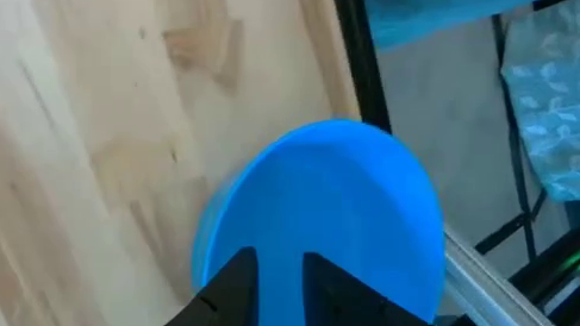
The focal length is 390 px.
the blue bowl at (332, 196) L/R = right
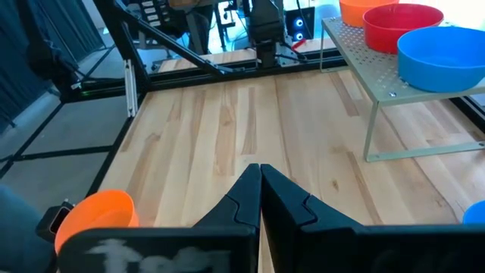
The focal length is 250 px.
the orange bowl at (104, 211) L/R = left
